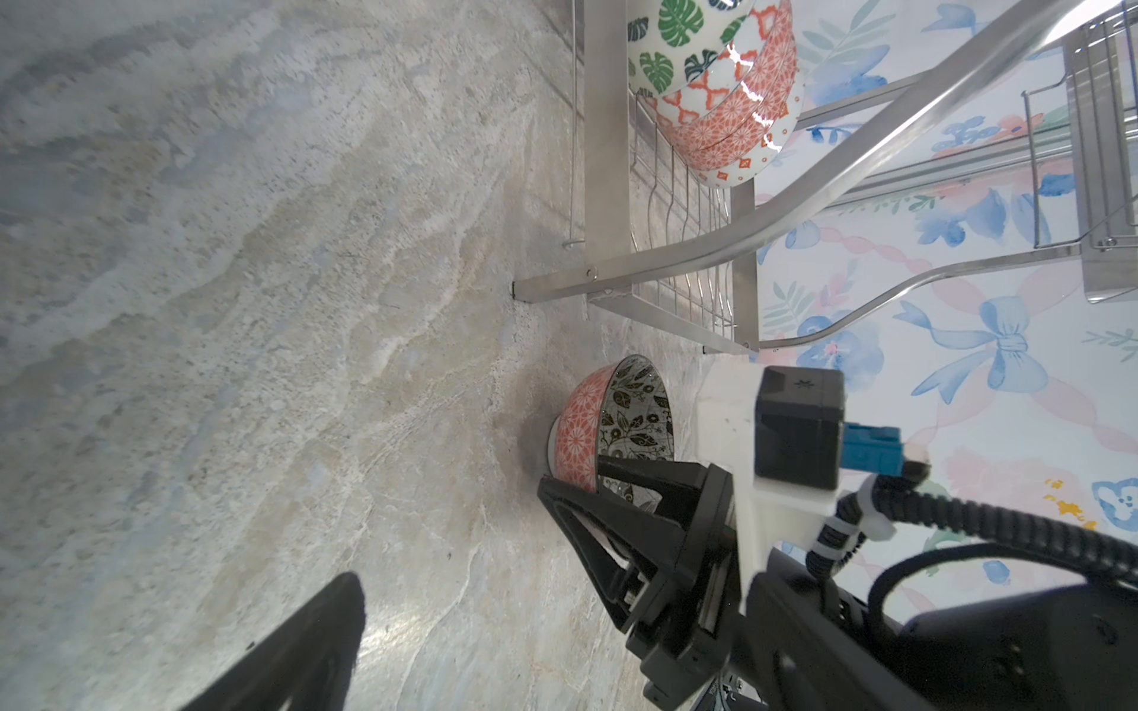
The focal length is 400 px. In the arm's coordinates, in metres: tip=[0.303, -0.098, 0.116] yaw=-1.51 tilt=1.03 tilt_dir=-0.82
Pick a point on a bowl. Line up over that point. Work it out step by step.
Bowl: pixel (677, 31)
Where the gripper would land: (342, 520)
Error right in the image ≈ 0.138 m
Error up in the image ≈ 0.251 m
Image right, in the arm's axes = (cos(yaw), sin(yaw)) = (cos(-1.51), sin(-1.51)) = (0.061, -0.998)
Image up, in the arm's axes = (-sin(yaw), cos(yaw)) = (0.998, 0.061)
Move = error right × image right + error up × image up = 0.138 × (0.061, -0.998) + 0.251 × (0.998, 0.061) = (0.259, -0.122) m
Goal = tip + move = (0.303, -0.098) + (0.259, -0.122) = (0.562, -0.220) m
Length of the move = √(0.259² + (-0.122)²) = 0.286 m
Lined up already (within 0.02 m)? 0.286 ≥ 0.02, so no
